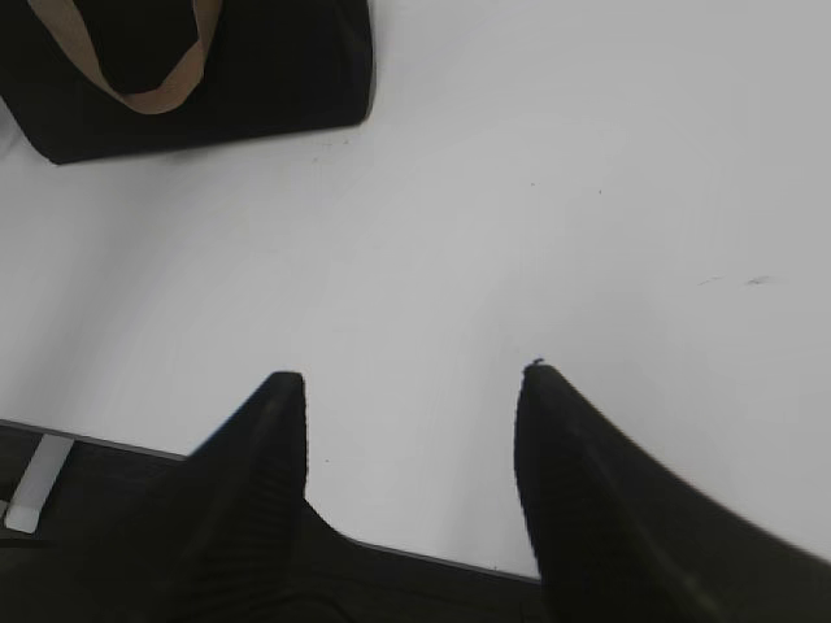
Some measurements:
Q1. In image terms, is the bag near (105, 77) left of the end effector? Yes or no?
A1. yes

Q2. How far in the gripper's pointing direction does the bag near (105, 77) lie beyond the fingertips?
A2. about 334 millimetres

